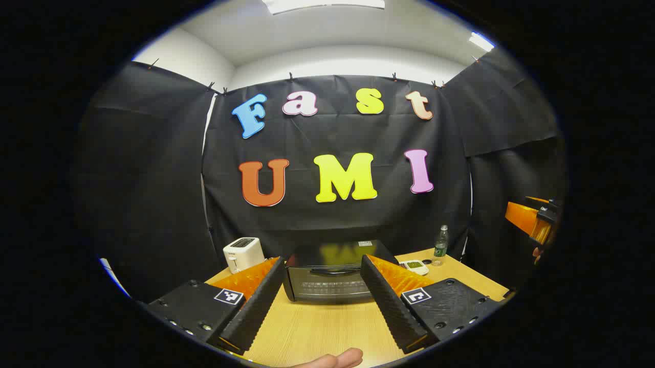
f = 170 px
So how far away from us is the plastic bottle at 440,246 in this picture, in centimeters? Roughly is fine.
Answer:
48 cm
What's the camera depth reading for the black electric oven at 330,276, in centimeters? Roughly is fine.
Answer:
35 cm
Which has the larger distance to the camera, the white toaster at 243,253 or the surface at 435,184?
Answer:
the surface at 435,184
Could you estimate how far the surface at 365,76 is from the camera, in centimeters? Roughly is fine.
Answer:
86 cm
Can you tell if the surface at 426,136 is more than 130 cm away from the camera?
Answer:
no
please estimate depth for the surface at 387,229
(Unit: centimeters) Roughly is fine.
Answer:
80 cm
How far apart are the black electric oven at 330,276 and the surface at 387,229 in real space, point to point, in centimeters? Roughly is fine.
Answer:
54 cm
